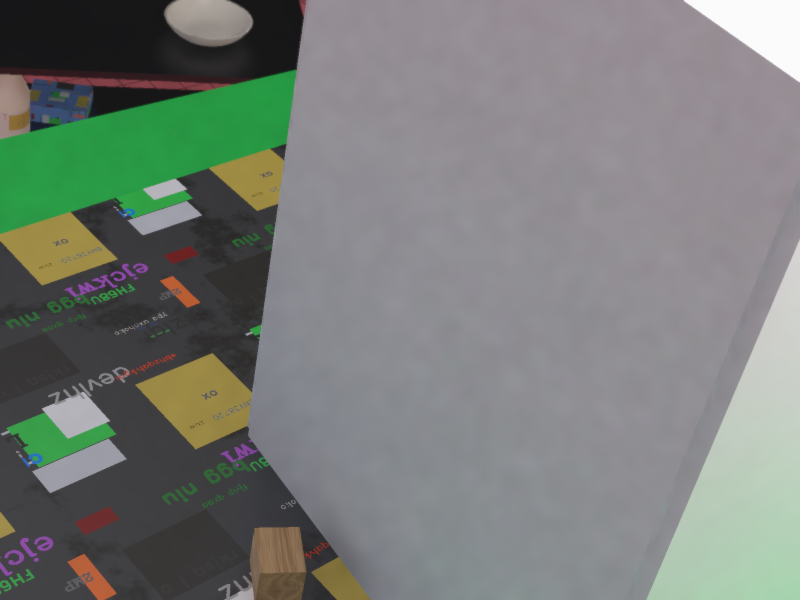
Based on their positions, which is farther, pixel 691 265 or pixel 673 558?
pixel 673 558

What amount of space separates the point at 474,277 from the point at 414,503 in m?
0.147

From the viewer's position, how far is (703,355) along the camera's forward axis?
0.513 metres

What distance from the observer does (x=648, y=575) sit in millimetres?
577

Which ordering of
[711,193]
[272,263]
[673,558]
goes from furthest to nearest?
[272,263] → [673,558] → [711,193]

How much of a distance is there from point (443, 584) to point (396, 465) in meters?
0.063

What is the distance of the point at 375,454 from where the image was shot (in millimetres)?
734

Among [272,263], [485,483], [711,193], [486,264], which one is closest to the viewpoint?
[711,193]

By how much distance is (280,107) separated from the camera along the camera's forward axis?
1155mm

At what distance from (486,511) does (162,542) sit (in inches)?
8.47

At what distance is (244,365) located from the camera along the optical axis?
90.7cm

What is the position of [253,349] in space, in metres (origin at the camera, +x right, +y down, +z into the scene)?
(-0.095, 0.032, 0.921)

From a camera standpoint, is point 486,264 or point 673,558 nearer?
point 673,558

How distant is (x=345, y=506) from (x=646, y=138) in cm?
33.7

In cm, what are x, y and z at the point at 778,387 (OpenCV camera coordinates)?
(14.0, 3.2, 52.8)

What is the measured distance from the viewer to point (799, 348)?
0.518m

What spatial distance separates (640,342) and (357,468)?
253mm

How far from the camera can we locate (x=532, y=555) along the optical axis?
63.6 cm

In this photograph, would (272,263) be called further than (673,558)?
Yes

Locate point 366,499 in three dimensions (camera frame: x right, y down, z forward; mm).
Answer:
(-18, 105, 754)

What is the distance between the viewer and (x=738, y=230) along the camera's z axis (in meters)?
0.484

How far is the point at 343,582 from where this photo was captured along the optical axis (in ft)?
2.573

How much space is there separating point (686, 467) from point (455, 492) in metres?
0.162
